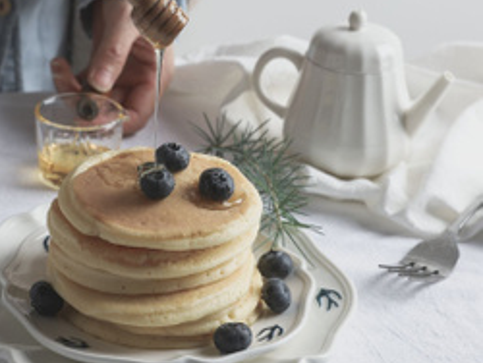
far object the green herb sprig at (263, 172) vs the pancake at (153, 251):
the green herb sprig
